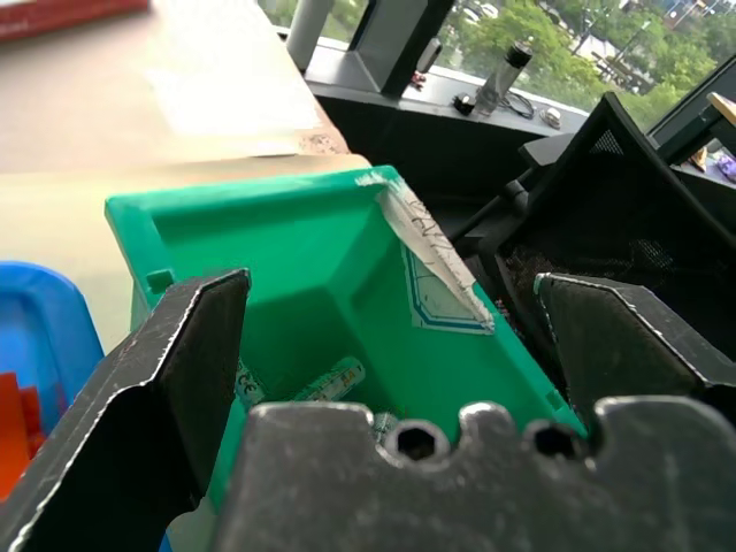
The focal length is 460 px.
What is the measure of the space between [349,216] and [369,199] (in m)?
0.014

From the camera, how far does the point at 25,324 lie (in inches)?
7.18

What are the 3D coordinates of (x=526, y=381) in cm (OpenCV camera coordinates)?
(7.3, 4.7, 20.2)

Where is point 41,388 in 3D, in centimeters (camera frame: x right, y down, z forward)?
(-12.4, 4.4, 17.4)

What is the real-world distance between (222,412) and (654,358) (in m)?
0.070

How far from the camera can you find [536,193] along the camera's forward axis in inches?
34.15

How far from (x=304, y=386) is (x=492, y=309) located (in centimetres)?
10.6

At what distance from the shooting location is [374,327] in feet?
0.875

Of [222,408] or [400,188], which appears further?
[400,188]

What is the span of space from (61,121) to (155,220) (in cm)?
18.7

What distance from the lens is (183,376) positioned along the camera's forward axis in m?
0.063

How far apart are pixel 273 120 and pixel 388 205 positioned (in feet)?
0.653

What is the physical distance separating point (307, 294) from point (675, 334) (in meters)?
0.221

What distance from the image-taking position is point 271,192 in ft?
0.638

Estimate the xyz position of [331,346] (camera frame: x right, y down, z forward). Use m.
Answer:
(-0.018, 0.041, 0.264)

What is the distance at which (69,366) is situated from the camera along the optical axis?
16.3 centimetres

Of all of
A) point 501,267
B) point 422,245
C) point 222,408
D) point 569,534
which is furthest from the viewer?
point 501,267

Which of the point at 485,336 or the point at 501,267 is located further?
the point at 501,267

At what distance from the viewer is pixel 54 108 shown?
0.950 feet

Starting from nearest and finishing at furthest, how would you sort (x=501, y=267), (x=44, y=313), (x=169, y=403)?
(x=169, y=403) → (x=44, y=313) → (x=501, y=267)

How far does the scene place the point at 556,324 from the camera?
0.098 metres

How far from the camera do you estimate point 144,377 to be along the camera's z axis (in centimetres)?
5.7

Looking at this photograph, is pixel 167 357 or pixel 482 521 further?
pixel 167 357
